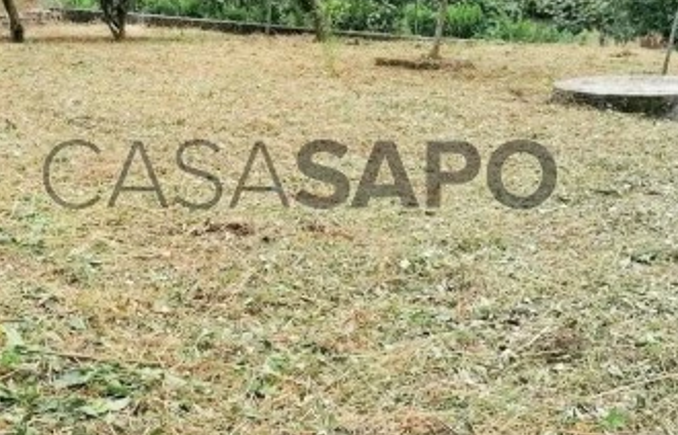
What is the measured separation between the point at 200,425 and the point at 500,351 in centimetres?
103

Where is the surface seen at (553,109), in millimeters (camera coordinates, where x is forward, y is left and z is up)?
(6989, -1848, 941)

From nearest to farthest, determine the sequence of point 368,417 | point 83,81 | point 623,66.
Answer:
point 368,417 < point 83,81 < point 623,66

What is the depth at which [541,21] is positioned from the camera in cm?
1601

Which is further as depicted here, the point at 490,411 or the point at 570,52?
the point at 570,52

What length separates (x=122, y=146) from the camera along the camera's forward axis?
500cm

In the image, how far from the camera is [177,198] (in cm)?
407

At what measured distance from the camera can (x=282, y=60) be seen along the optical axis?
9.96 meters

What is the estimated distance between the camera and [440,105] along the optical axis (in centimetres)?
694

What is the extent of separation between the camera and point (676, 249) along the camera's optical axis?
3614 mm

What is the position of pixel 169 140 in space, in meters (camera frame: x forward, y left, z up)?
(5.22, 1.12, 0.51)

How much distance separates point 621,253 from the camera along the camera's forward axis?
3565 millimetres

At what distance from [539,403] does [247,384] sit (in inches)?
33.7

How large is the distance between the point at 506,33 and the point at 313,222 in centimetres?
1126

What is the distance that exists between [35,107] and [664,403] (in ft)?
16.4

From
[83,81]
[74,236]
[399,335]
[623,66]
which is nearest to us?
[399,335]

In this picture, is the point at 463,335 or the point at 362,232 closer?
the point at 463,335

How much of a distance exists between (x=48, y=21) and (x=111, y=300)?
13897mm

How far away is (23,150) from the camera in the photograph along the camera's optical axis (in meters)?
4.67

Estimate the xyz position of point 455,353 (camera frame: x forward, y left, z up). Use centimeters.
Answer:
(266, -37, -44)

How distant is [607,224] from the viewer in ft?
13.0

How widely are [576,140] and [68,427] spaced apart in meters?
4.48

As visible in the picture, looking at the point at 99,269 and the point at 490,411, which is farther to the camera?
the point at 99,269
